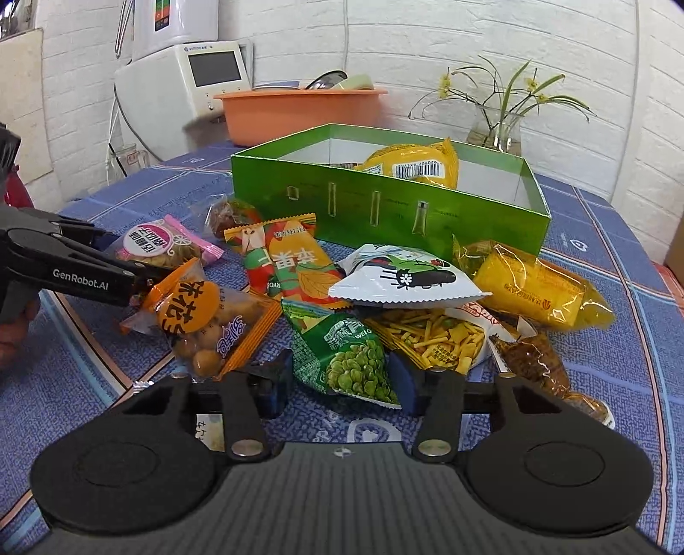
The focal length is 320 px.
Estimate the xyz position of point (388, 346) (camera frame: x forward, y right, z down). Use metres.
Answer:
(0.165, 0.023, 0.036)

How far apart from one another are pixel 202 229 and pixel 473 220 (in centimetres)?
25.3

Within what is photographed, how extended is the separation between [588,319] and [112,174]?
1241mm

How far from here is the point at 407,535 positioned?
35 millimetres

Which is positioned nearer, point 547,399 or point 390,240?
point 547,399

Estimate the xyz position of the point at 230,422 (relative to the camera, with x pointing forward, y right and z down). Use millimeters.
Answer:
(64, -26, 33)

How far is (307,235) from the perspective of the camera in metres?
0.239

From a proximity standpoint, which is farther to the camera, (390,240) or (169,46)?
(169,46)

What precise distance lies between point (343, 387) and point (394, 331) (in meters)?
0.057

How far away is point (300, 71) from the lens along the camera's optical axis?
2.292 ft

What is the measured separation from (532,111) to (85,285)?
0.736 metres

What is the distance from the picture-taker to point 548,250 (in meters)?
0.290

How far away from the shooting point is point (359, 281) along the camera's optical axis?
16.1 centimetres

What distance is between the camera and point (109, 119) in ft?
2.588

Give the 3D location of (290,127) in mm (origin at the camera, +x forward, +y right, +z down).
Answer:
(518, -97, -268)

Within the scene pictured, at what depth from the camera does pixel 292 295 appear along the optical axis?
201 mm

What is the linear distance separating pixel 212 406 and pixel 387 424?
3.61 inches

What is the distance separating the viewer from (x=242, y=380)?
0.282ft

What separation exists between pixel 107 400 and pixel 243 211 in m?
0.190

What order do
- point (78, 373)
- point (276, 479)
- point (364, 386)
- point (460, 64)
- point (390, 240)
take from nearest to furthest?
point (276, 479) < point (364, 386) < point (78, 373) < point (390, 240) < point (460, 64)

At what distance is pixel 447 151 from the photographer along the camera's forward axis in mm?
261

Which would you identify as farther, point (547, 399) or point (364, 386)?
point (364, 386)

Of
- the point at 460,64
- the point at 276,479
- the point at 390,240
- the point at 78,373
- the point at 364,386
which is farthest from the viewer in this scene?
the point at 460,64
